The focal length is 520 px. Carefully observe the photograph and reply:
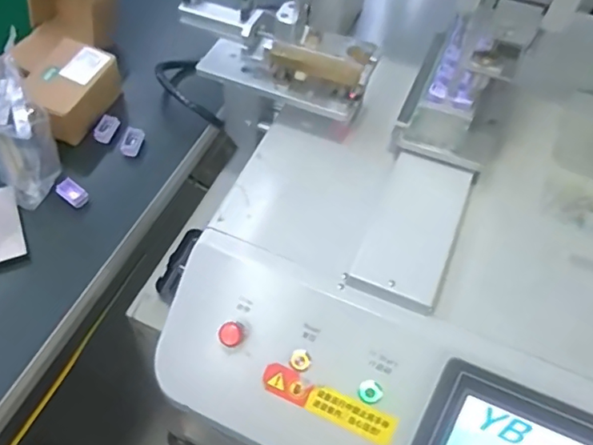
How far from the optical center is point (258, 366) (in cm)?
51.2

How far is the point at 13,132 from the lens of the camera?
0.502 metres

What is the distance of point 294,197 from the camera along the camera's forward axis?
0.567 m

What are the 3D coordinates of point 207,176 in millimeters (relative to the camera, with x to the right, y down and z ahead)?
(-138, -68, 784)

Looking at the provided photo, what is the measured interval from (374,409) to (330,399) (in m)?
0.041

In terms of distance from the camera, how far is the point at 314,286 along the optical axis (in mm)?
513

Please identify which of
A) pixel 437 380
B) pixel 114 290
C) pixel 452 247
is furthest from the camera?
pixel 114 290

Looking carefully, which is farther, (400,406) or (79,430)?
(79,430)

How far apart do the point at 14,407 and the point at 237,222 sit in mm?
296

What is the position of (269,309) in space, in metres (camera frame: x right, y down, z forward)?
(-0.029, 0.088, 0.516)

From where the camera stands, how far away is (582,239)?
57.7 cm

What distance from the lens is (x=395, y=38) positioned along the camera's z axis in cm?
108.9

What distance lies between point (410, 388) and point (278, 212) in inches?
8.42

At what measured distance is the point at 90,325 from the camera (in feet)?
1.955

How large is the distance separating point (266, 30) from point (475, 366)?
41.3cm

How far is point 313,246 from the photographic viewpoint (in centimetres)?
53.0

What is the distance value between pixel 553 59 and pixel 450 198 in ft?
0.919

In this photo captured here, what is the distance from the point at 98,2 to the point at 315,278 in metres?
0.494

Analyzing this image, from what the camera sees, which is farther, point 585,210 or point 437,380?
point 585,210

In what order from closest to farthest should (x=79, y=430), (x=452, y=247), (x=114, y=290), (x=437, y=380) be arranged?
(x=437, y=380)
(x=452, y=247)
(x=114, y=290)
(x=79, y=430)

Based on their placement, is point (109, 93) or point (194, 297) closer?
point (194, 297)

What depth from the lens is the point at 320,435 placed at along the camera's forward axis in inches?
19.74

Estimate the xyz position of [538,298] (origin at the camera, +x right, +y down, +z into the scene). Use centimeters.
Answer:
(22.3, 7.4, 52.9)
